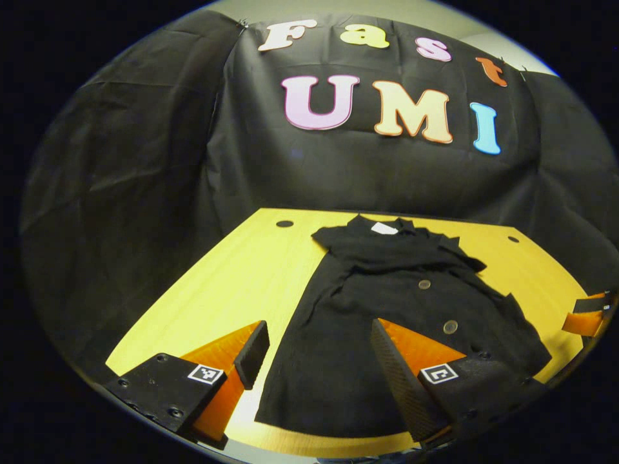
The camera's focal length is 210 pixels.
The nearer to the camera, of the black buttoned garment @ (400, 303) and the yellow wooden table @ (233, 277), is the black buttoned garment.
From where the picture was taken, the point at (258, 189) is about 82.6 cm away.
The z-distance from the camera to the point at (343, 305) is 25.6 cm.
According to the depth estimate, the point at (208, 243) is 81.7 cm from the camera.
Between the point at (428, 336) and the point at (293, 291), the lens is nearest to the point at (428, 336).
